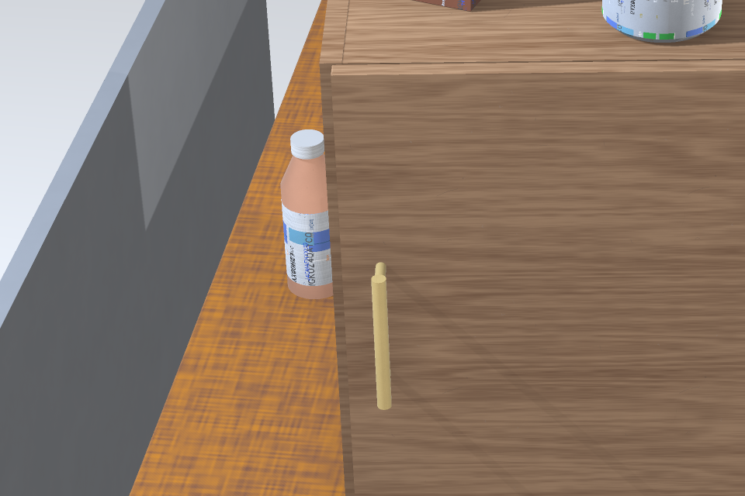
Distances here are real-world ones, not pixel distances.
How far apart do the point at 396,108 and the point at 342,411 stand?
288 mm

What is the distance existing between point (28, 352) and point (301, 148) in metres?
0.303

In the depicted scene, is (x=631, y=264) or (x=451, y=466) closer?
(x=631, y=264)

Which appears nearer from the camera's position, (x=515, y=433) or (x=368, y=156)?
(x=368, y=156)

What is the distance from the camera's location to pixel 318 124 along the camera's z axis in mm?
2403

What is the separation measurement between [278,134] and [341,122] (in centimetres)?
73.7

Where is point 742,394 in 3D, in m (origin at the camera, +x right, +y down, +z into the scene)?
(0.281, 0.112, 1.776)

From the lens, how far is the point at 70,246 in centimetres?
207.8

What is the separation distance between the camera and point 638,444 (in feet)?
5.932

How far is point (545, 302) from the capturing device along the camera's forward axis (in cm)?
173.6

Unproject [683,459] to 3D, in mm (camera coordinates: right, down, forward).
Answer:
(241, 164, 1814)

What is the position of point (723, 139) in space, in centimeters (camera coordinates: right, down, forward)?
(24.8, -7.7, 165.0)

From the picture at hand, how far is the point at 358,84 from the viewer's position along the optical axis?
1.639 meters

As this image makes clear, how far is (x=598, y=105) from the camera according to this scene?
1.639 m

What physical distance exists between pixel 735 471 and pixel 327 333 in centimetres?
43.9

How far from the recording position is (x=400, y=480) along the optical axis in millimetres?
1839

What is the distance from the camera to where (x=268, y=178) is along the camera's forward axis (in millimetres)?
2320

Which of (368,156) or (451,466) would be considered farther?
(451,466)

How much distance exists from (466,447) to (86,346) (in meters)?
0.477

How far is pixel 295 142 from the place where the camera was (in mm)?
2074

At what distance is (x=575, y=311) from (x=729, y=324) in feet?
0.377
